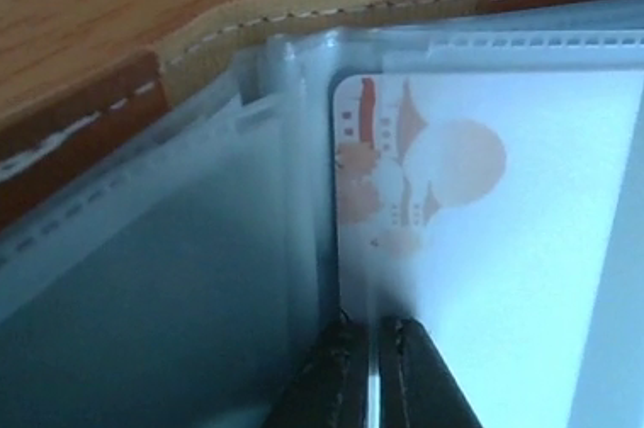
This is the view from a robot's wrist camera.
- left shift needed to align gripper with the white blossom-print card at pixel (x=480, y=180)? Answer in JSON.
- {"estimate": false}
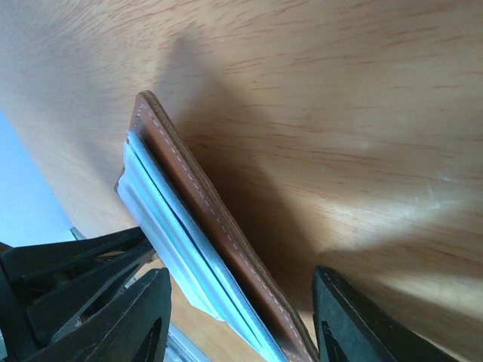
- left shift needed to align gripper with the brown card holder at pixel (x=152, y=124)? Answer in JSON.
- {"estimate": true}
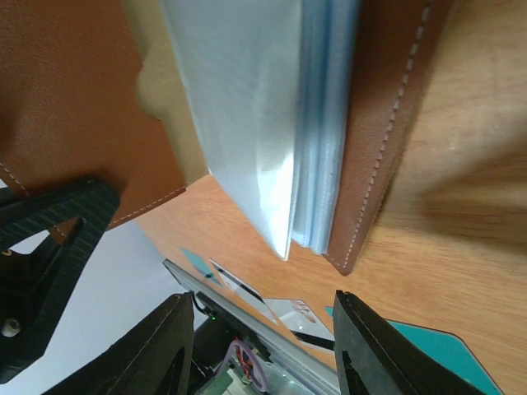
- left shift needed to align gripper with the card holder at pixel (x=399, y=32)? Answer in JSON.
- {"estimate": false}
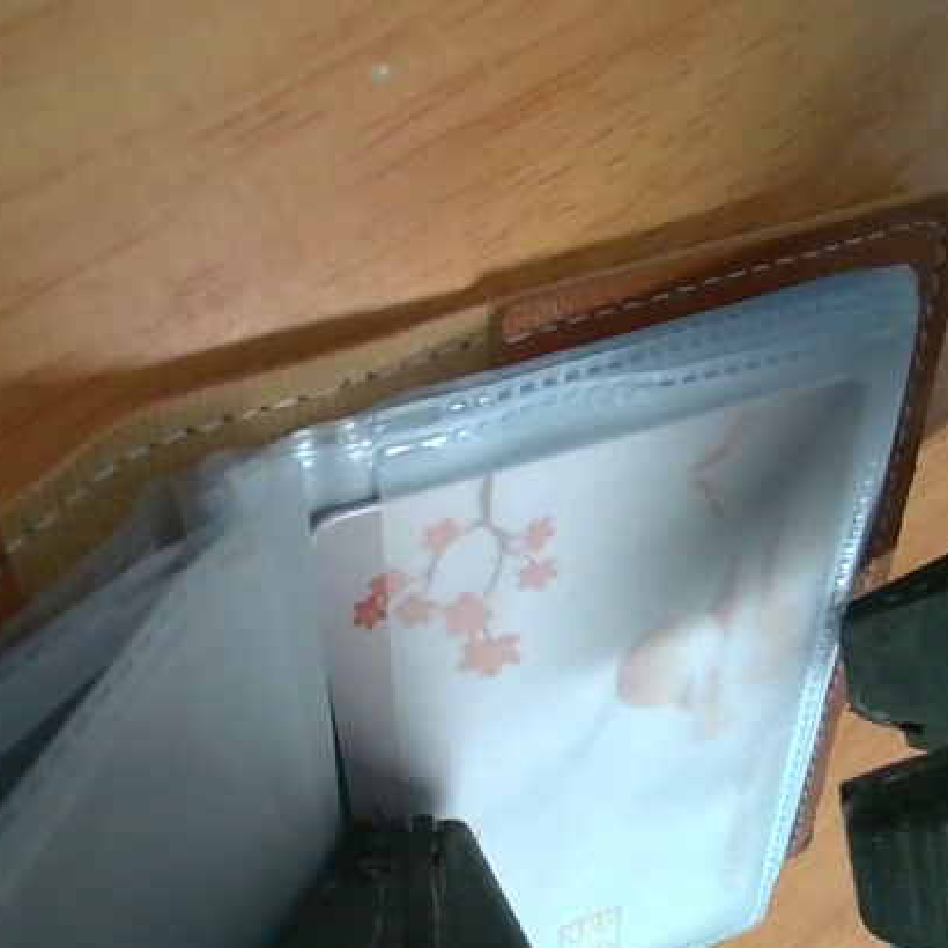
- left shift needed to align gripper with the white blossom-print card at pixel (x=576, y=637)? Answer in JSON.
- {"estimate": false}
